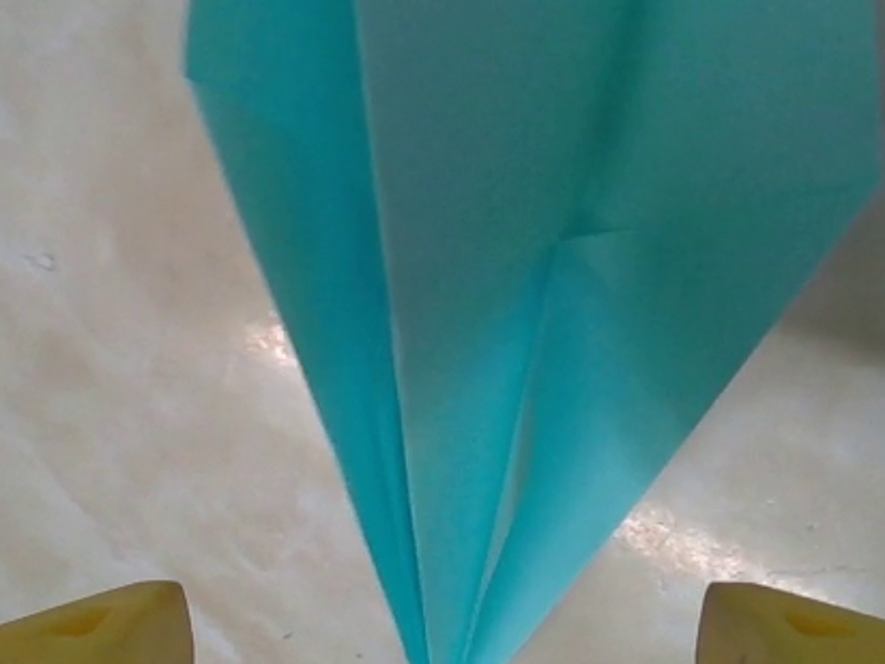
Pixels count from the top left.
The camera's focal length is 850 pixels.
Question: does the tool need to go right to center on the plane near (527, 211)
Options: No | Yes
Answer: Yes

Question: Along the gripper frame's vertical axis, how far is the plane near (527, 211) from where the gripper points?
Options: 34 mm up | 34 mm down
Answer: 34 mm up

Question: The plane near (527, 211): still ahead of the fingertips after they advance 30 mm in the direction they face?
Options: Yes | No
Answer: Yes

